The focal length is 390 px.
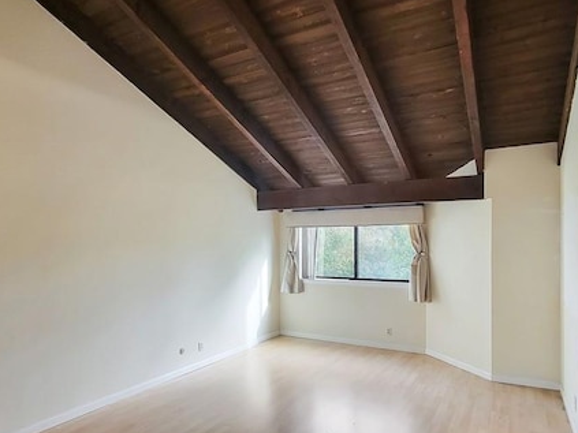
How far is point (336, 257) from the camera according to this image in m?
6.28

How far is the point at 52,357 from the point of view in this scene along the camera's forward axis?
361 cm

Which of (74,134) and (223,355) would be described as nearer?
(74,134)

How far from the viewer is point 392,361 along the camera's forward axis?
4969mm

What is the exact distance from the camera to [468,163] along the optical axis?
175 inches

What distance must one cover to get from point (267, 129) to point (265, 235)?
6.64 feet

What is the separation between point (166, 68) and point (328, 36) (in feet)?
6.14

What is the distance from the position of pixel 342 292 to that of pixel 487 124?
128 inches

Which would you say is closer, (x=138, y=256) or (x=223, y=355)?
(x=138, y=256)

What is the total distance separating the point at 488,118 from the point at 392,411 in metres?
2.95

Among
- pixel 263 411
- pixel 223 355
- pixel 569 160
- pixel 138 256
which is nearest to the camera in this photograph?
pixel 569 160

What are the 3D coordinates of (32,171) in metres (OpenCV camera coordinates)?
(-2.15, -0.38, 3.52)

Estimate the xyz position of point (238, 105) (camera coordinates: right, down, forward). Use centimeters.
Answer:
(-54, -122, 439)

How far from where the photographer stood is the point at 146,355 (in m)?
4.41

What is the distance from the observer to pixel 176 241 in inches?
189

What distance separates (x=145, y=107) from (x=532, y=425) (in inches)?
191

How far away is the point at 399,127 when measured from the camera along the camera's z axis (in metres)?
4.13

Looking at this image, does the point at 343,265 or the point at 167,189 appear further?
the point at 343,265

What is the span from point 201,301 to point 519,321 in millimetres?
3717

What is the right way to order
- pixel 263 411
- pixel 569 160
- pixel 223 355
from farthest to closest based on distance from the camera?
pixel 223 355, pixel 263 411, pixel 569 160

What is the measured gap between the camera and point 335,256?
20.7 ft

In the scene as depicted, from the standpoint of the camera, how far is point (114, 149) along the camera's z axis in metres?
4.17

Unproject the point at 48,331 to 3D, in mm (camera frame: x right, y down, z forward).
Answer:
(-2050, 986, 3595)
